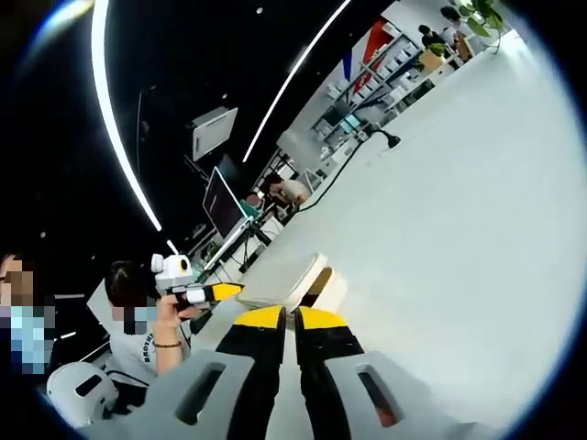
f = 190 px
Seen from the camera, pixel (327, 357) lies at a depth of 6.0 centimeters.
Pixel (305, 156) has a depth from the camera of 582.4 centimeters.
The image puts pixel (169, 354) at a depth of 26.9 centimeters.
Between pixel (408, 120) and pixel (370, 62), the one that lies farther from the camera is pixel (370, 62).
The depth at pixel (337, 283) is 14.2 centimeters.
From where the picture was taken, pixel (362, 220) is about 24.3 centimeters away.
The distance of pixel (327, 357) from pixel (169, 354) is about 41.2 centimeters.
